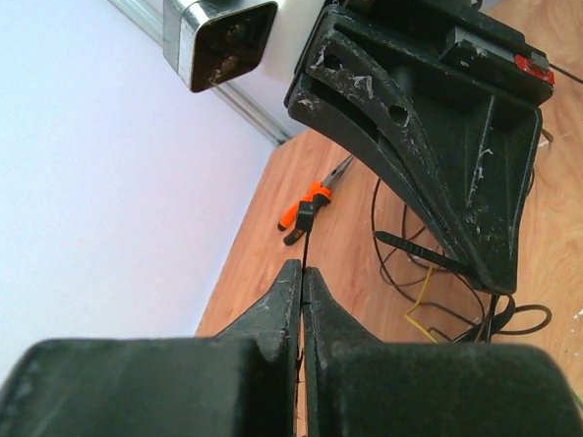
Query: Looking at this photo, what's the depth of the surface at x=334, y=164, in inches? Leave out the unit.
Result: 23.4
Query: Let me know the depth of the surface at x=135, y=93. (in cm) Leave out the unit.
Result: 70.9
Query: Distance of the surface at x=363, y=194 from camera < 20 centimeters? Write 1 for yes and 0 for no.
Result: 0
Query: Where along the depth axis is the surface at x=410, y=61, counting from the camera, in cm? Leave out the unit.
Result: 14.9
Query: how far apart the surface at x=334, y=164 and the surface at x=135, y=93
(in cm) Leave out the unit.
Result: 39.8
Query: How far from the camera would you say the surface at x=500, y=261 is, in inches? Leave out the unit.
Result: 5.8
